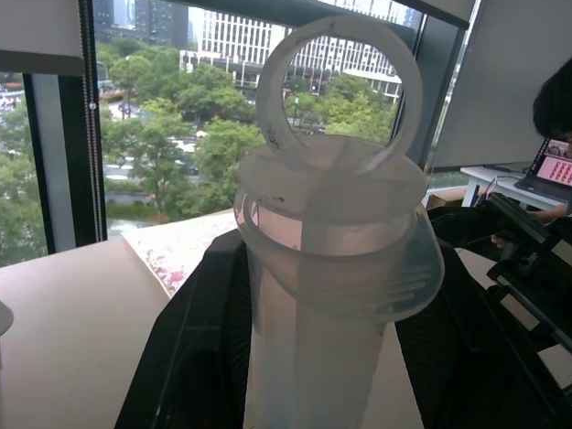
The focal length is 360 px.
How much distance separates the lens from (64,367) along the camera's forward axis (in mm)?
334

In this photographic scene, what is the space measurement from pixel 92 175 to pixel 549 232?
27.81 inches

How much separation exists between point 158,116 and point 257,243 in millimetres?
825

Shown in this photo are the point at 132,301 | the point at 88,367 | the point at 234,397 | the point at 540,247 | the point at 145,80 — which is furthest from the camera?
the point at 145,80

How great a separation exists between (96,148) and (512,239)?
68.0cm

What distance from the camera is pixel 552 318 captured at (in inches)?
5.69

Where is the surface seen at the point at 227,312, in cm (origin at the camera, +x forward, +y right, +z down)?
(6.4, -1.0, 1.7)

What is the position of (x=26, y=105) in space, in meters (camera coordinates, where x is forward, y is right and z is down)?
(0.667, -0.469, -0.198)

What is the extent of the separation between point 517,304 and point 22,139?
82.2 cm

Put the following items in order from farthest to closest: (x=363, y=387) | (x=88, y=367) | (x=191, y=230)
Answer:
(x=191, y=230)
(x=88, y=367)
(x=363, y=387)

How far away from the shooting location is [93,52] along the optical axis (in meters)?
0.603

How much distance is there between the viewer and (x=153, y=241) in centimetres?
53.5

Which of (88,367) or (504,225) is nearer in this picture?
(504,225)

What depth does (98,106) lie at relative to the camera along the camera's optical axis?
65.0 centimetres

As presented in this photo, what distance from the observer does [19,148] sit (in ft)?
2.298

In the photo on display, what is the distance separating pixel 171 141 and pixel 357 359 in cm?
84.5

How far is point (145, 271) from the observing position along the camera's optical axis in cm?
47.9

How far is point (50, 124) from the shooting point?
2.074ft

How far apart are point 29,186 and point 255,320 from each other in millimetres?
827

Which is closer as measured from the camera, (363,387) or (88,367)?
(363,387)

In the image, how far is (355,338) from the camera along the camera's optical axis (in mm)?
79

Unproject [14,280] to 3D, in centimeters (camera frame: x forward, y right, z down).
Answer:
(42.7, -31.6, 7.7)
